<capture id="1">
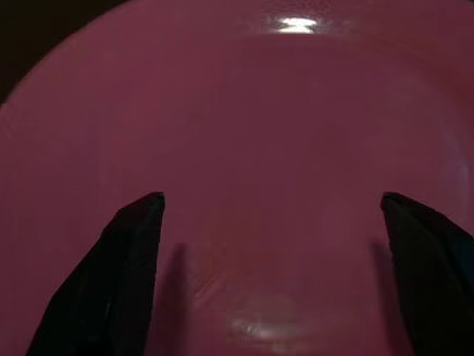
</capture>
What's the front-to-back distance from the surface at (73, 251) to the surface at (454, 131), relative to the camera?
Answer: 23 millimeters
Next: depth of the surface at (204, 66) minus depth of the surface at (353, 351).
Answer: 70 millimeters
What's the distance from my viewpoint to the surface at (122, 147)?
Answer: 169 millimeters
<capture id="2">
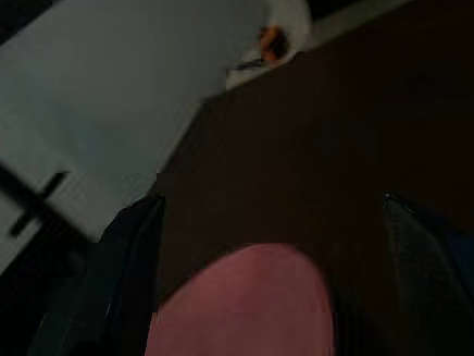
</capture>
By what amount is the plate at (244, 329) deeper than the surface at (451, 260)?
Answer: 207 millimeters
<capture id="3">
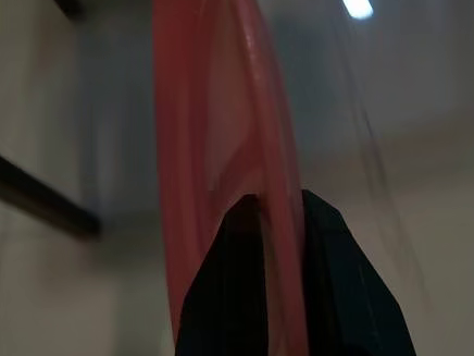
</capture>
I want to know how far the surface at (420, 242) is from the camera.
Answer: 662 millimeters
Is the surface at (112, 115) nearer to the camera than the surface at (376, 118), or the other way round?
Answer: the surface at (376, 118)
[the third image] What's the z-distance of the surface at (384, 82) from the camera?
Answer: 810 millimeters
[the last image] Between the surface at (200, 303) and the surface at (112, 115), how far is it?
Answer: 875 millimeters
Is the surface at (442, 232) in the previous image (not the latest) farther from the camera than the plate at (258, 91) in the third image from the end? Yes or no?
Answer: no
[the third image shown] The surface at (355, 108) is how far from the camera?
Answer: 794 millimeters
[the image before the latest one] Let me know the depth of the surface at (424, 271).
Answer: 89 millimeters
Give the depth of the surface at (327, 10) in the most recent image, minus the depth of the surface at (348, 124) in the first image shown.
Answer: 723 millimeters
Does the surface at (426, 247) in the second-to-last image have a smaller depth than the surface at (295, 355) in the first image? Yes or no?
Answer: yes
